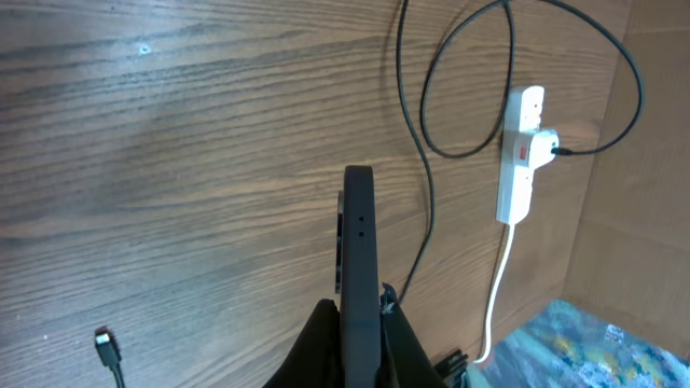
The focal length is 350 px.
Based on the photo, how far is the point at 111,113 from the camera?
0.225 m

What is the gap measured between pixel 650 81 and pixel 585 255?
1.232 feet

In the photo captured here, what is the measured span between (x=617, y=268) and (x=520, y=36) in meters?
0.577

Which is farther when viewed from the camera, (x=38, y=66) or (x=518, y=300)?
(x=518, y=300)

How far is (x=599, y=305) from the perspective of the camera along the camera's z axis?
0.783 metres

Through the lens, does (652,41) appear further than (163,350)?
Yes

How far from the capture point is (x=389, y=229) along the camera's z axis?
41.4 centimetres

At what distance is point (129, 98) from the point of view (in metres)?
0.229

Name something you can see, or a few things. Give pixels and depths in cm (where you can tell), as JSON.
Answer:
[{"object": "socket", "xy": [521, 151], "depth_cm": 47.3}, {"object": "phone", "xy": [358, 232]}, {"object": "patterned blue cloth", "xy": [588, 350], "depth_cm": 83.7}]

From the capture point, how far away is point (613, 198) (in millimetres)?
719

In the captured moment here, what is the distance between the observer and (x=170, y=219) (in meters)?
0.265

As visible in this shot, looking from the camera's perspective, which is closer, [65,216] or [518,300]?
[65,216]

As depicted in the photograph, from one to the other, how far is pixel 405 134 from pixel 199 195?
0.732 feet

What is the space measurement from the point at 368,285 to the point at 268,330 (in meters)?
0.306

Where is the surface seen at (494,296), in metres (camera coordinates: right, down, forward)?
(0.263, 0.181, 0.619)

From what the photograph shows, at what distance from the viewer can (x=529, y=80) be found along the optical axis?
50.5 centimetres

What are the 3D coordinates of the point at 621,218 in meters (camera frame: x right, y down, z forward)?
(0.568, 0.049, 0.715)

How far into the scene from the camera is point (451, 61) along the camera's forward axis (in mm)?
398
